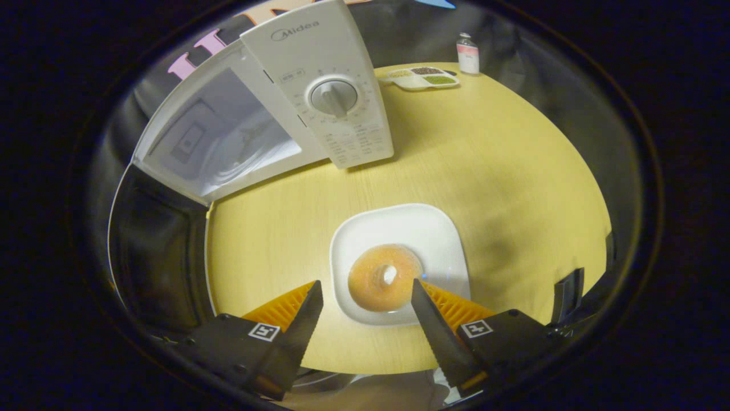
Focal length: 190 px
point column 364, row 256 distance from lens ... 0.18 meters
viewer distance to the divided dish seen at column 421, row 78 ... 0.30 meters
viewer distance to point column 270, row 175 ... 0.27 meters
